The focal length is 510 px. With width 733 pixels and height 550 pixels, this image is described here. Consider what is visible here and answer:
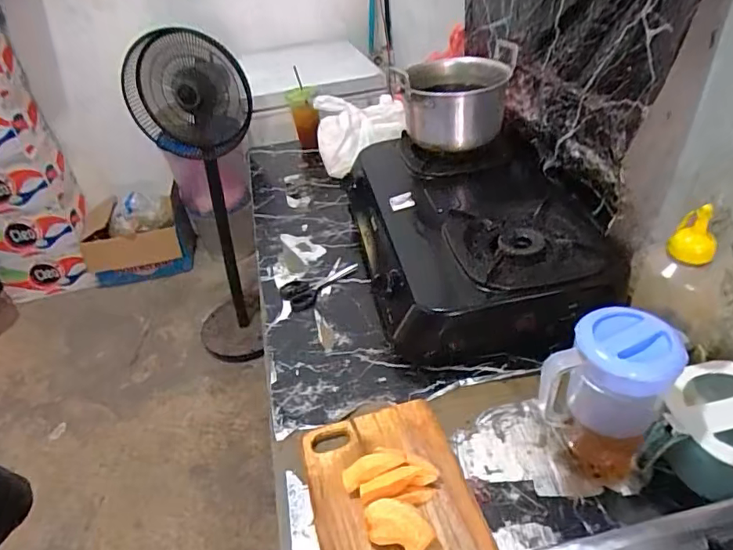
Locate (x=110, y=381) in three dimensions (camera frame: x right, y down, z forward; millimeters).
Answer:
(-872, 363, 1735)

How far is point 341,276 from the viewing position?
3.008 feet

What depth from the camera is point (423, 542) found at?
530 mm

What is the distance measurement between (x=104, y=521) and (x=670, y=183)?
5.089 ft

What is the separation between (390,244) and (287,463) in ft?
1.354

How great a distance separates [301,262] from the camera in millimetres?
993

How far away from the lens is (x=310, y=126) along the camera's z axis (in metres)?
1.250

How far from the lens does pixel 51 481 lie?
1.486 m

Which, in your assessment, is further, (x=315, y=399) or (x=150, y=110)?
(x=150, y=110)

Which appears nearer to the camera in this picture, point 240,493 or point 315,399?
point 315,399

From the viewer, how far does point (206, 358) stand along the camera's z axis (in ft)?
5.829

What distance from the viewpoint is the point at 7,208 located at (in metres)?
1.802

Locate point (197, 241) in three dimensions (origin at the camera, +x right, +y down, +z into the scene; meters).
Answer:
(-0.692, -0.136, 2.092)

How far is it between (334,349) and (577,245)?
39.7 centimetres

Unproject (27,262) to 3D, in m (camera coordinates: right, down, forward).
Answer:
(-1.270, -0.048, 1.909)

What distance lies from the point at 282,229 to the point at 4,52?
1169 millimetres

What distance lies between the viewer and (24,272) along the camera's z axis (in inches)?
75.92

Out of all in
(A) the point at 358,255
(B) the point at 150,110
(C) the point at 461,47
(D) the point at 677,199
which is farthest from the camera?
(B) the point at 150,110

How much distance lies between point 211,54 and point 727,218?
3.617ft

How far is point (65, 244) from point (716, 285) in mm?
2035

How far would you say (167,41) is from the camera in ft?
3.728

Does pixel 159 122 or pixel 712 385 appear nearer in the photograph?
pixel 712 385

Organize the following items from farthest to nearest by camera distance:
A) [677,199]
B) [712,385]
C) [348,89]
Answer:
[348,89] → [677,199] → [712,385]
